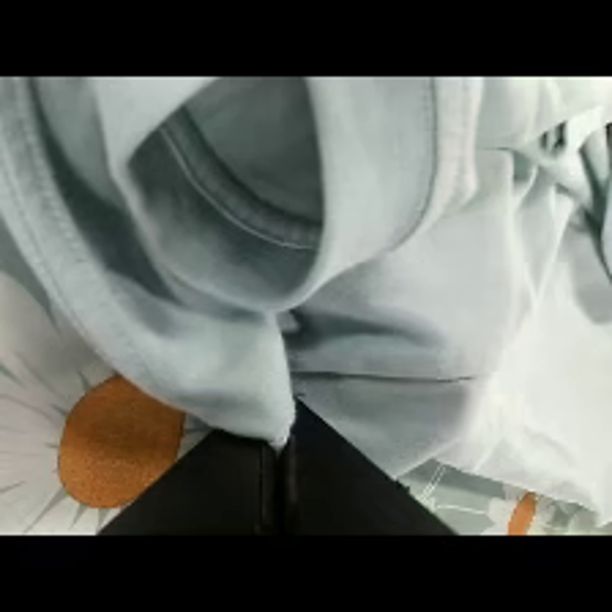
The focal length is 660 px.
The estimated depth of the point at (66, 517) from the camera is 0.168 metres.
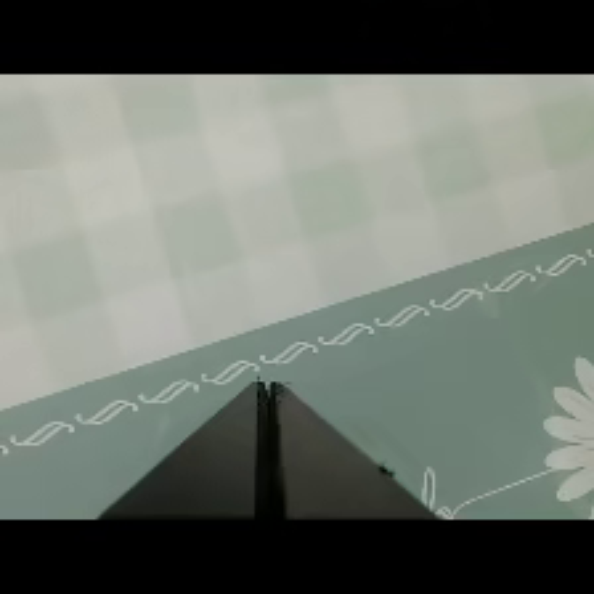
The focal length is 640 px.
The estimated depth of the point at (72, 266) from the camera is 0.346 metres.
